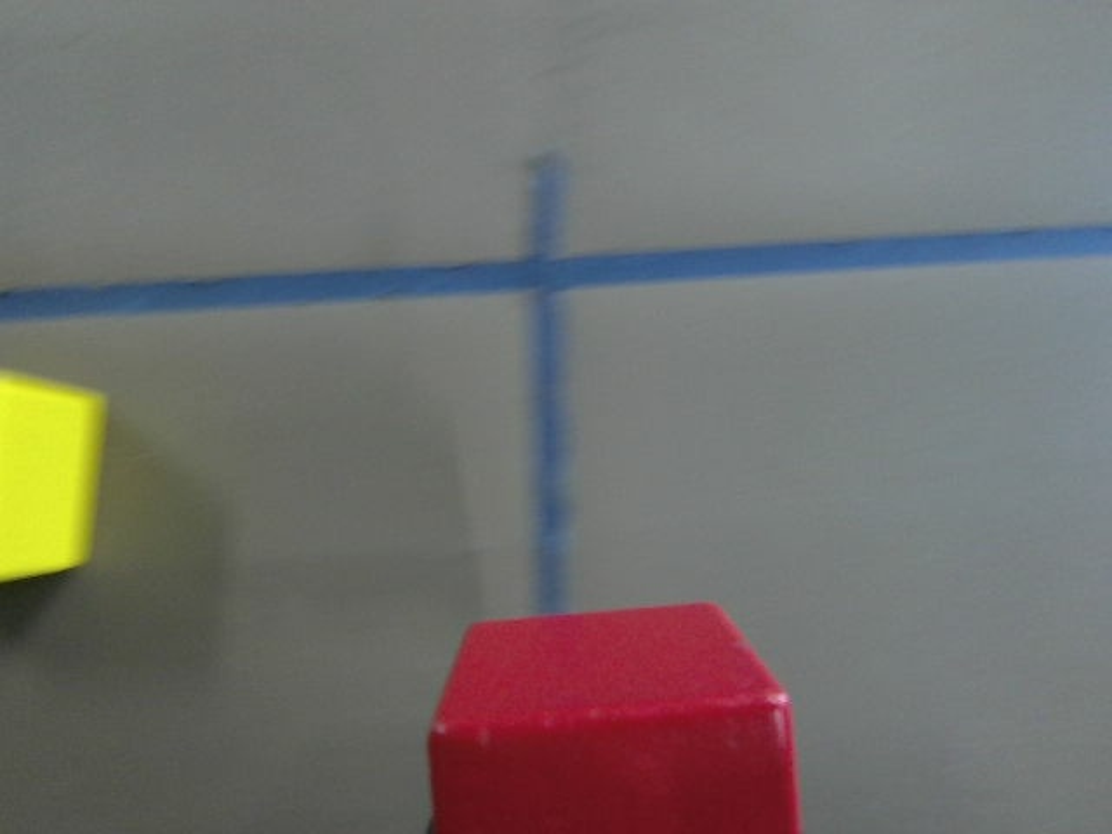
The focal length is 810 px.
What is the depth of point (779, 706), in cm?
11.8
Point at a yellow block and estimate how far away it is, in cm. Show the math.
Pixel: (52, 424)
Endpoints: (52, 383), (52, 570)
Apparent size = 570 - 383 = 187 px
Physical size ~ 5.5 cm
Depth = focal length * physical size / apparent size = 810 * 5.5 / 187 = 23.8 cm
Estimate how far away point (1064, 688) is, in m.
0.261
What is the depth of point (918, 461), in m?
0.263
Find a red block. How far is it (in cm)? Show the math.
Pixel: (612, 721)
Endpoints: (435, 718), (789, 718)
Apparent size = 789 - 435 = 354 px
Physical size ~ 5.2 cm
Depth = focal length * physical size / apparent size = 810 * 5.2 / 354 = 11.9 cm
